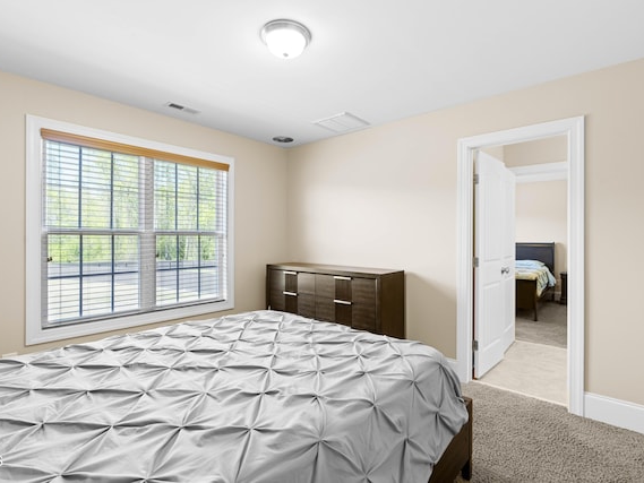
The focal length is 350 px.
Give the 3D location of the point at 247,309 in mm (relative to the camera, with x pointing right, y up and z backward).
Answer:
(-901, -822, -4225)

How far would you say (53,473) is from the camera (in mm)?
913

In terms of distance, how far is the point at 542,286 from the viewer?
5.85 m

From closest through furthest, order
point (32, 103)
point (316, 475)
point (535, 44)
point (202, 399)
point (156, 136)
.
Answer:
point (316, 475)
point (202, 399)
point (535, 44)
point (32, 103)
point (156, 136)

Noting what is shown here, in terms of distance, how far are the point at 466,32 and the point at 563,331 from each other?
431 cm

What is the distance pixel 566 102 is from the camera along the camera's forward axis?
2564 mm

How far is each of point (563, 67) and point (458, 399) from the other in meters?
2.37

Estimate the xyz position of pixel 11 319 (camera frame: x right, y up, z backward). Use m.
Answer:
(-2.30, -0.58, -2.62)

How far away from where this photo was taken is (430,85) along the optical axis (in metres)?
2.73

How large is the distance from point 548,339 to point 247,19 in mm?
4766

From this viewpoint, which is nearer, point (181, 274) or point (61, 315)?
point (61, 315)

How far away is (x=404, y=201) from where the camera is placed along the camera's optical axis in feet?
11.5

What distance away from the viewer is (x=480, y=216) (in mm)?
3196

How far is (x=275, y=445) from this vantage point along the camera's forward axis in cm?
103

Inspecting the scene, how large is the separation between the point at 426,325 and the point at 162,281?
105 inches

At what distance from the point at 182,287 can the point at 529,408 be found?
3.33 metres

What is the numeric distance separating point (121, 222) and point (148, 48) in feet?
5.34

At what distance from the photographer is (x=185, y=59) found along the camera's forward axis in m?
2.38

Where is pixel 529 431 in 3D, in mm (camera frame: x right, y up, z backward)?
(1384, -1268, -2293)

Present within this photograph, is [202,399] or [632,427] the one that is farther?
[632,427]

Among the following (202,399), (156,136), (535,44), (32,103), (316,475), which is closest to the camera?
(316,475)

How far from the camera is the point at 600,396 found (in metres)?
2.42
